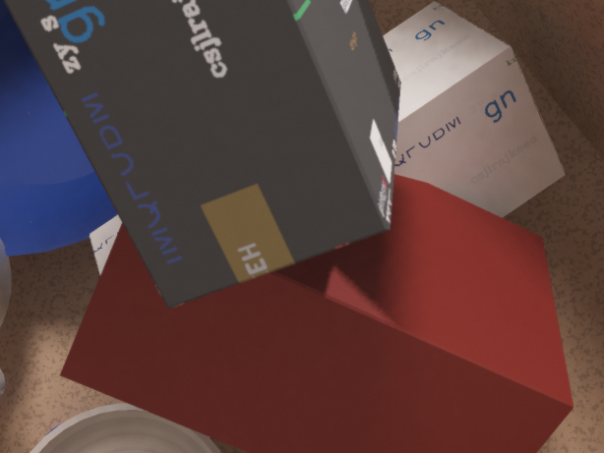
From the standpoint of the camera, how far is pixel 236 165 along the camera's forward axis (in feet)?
0.701

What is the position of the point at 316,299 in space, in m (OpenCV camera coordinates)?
(0.004, 0.023, 0.299)

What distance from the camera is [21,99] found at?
50.9 centimetres

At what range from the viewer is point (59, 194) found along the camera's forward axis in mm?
479

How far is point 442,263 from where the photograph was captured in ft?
1.132

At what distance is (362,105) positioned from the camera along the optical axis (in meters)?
0.241

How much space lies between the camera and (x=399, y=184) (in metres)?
0.382

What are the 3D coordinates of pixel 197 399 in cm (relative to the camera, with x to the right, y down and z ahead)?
(-3.6, 5.9, 32.5)

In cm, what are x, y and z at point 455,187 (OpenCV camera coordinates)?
(6.5, -1.7, 40.0)

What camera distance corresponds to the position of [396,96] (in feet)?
1.049

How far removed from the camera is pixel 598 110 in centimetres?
42.4

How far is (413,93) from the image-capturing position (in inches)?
15.25
